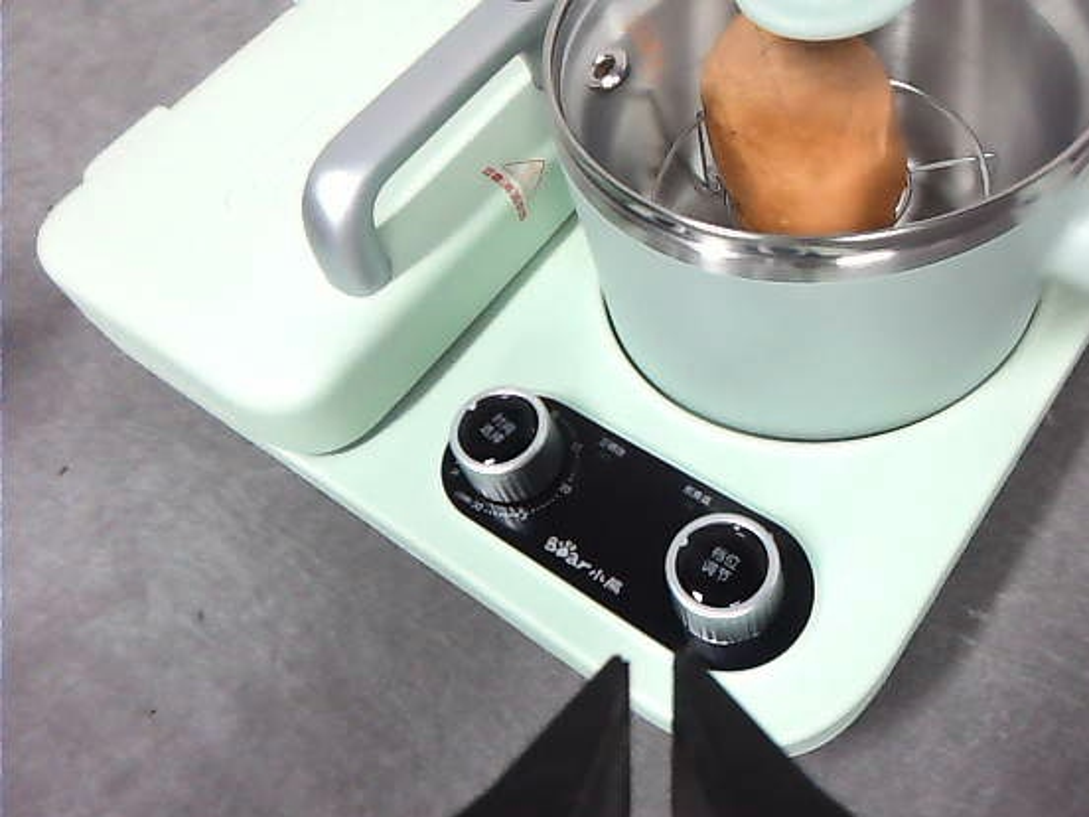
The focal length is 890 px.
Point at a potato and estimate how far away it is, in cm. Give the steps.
Pixel: (801, 129)
Edge pixels: (707, 125), (898, 125)
Apparent size = 898 - 707 = 191 px
Actual size ~ 5.4 cm
Depth = focal length * actual size / apparent size = 890 * 5.4 / 191 = 25.2 cm
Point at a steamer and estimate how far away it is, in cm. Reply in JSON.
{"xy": [829, 338], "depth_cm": 24.1}
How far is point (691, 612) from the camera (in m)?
0.250
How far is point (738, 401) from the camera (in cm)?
28.0
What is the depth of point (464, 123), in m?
0.319
